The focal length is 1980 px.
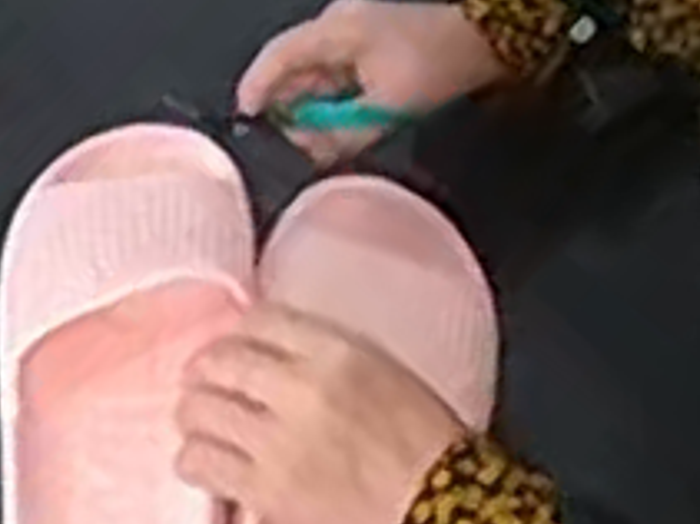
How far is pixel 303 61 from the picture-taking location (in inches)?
37.45

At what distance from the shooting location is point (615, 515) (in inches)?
38.29

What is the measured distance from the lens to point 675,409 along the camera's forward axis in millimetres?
967

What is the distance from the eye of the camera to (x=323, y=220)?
0.843 m

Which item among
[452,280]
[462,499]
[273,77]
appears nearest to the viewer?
[462,499]

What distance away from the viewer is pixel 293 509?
73.9 centimetres

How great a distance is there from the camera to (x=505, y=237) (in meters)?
0.979

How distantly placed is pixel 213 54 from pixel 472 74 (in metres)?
0.536

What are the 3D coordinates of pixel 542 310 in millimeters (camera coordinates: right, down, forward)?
(94, 24, 974)

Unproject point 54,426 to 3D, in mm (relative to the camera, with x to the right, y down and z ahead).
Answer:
(-119, 66, 798)

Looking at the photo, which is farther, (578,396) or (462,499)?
(578,396)

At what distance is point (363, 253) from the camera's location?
83.9cm

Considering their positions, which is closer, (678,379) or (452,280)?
(452,280)

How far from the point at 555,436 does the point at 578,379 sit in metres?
0.030

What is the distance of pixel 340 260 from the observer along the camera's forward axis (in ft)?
2.728

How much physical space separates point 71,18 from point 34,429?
727mm

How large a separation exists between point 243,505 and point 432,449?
0.075m

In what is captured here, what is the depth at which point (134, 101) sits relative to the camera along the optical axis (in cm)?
149.7

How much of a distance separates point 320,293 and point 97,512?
0.421ft

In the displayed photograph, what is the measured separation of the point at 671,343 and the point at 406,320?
0.675 feet

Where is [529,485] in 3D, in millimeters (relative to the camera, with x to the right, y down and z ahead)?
(65, 82, 726)

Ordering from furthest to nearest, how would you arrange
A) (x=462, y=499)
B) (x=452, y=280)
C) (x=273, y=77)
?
(x=273, y=77) → (x=452, y=280) → (x=462, y=499)
